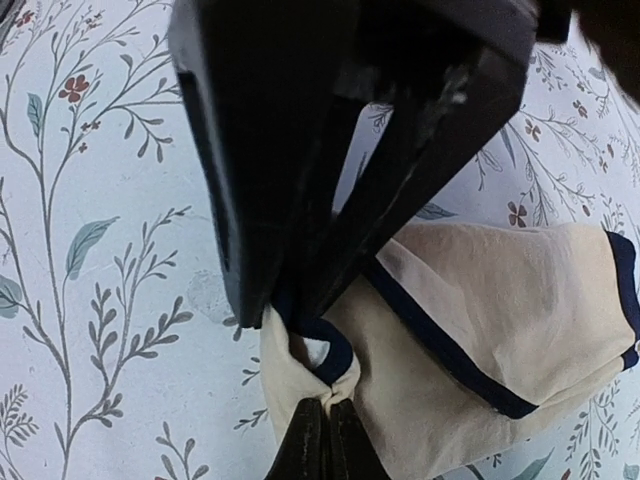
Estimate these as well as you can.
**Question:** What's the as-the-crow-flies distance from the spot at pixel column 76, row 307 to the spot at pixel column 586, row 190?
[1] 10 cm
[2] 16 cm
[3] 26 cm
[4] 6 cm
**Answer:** [3]

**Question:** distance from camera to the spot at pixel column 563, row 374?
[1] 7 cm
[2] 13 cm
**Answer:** [2]

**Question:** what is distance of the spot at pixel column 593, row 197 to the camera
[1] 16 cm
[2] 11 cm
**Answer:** [1]

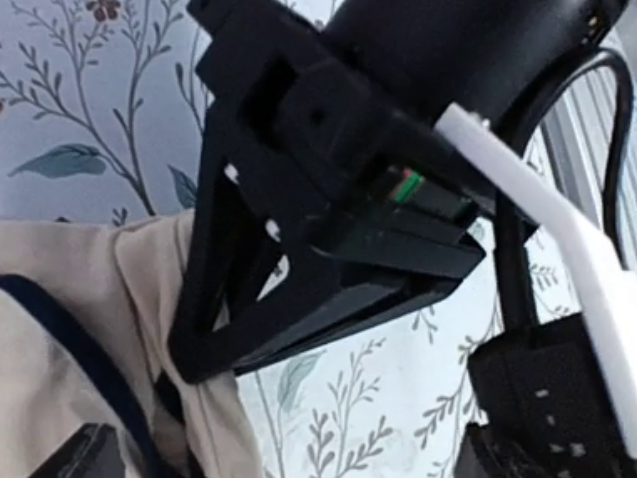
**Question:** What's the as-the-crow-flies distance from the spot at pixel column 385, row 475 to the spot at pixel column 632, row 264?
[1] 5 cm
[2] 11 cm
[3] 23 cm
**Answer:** [3]

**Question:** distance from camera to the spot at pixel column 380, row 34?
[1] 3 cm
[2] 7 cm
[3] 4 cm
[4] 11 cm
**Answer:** [4]

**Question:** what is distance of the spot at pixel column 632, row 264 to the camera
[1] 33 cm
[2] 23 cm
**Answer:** [1]

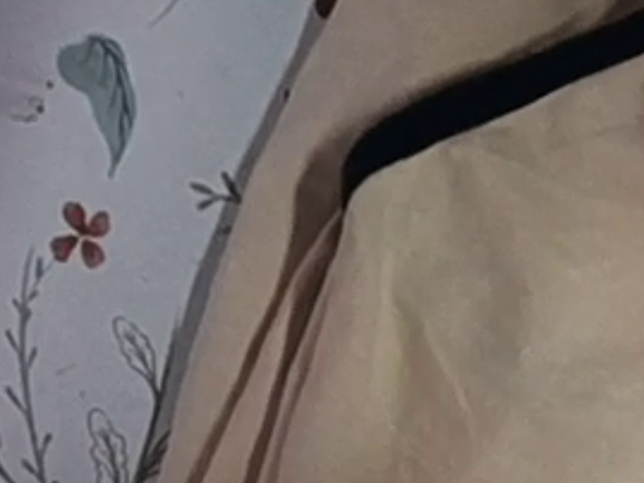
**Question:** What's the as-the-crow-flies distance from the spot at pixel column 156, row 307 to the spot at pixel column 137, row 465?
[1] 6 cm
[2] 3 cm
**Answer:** [2]

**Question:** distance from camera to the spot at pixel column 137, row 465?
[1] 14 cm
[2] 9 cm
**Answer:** [1]

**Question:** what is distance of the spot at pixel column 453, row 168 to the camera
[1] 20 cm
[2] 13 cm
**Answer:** [2]

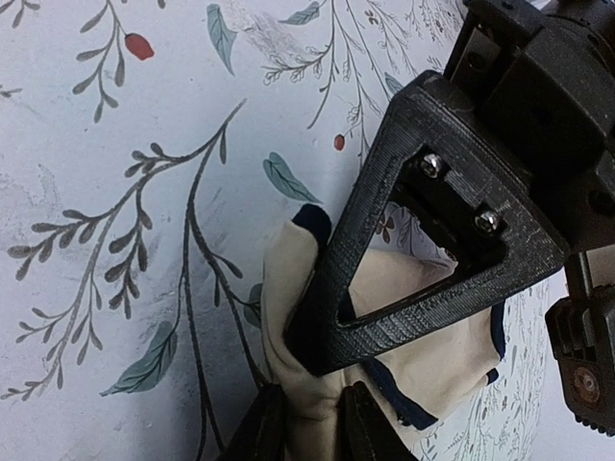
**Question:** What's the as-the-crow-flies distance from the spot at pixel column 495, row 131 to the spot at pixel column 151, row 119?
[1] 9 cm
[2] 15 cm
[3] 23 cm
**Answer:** [1]

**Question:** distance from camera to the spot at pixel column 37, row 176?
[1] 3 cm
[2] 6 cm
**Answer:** [2]

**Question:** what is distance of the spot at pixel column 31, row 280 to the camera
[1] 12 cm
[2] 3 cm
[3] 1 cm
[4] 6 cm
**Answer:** [4]

